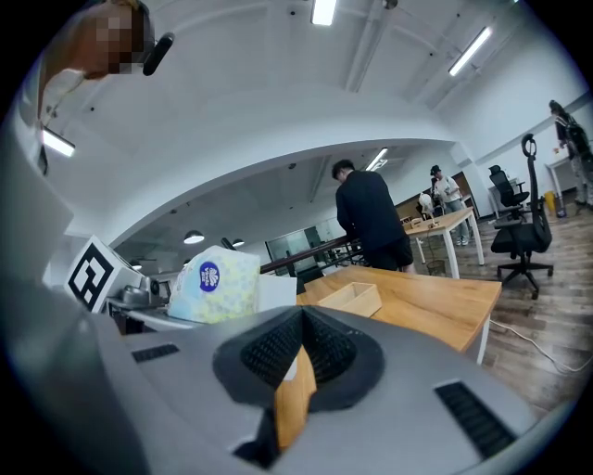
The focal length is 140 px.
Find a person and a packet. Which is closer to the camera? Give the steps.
Person: pixel (371, 218), depth ≈ 106.9 cm
Packet: pixel (215, 287), depth ≈ 10.8 cm
Depths: 10.8 < 106.9
Answer: packet
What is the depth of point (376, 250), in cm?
110.4
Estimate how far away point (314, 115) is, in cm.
163.1
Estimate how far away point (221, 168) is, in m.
1.46
